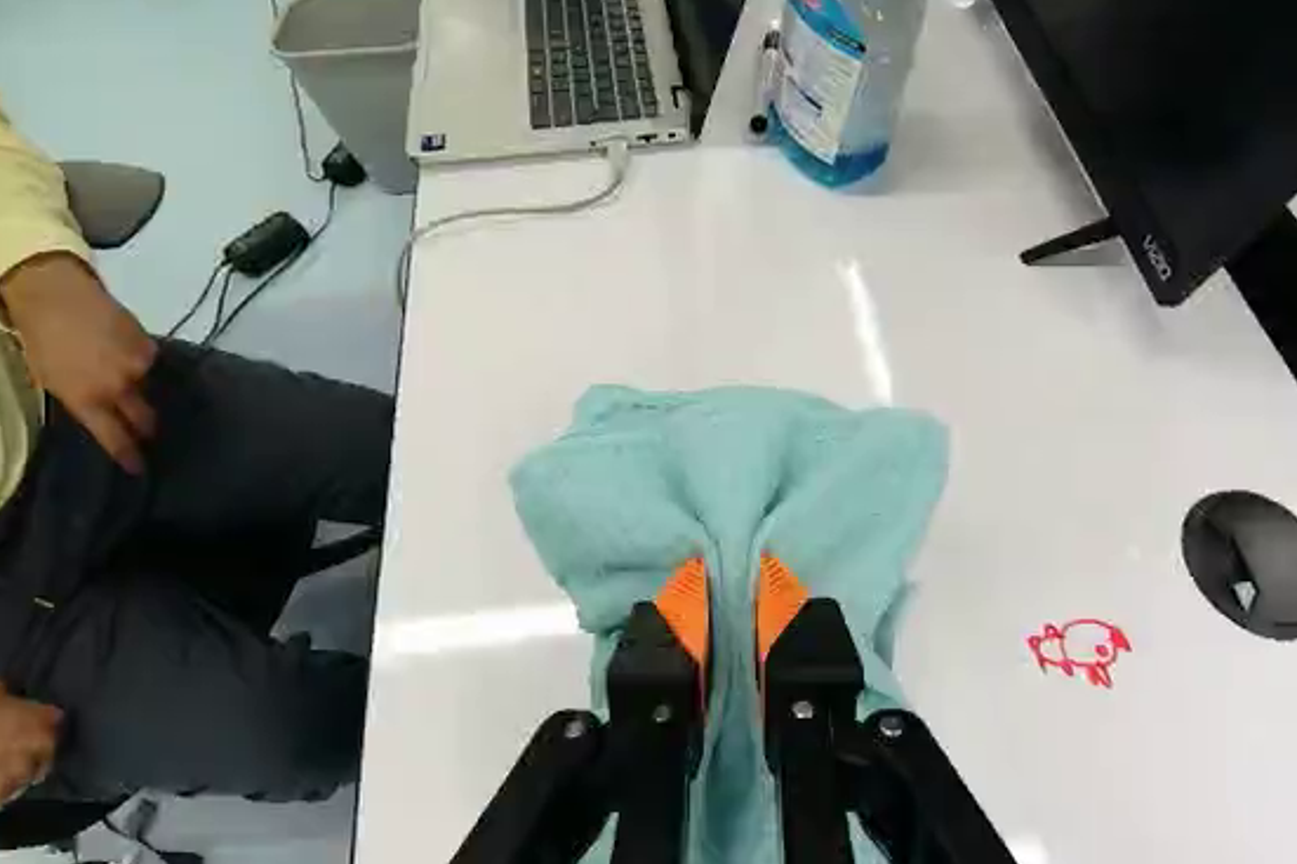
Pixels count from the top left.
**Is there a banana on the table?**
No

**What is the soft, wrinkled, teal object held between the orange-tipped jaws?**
A cloth

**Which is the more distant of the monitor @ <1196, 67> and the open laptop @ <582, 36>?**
The open laptop

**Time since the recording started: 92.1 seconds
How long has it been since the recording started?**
92.1 seconds

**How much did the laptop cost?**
Can't tell from the photo

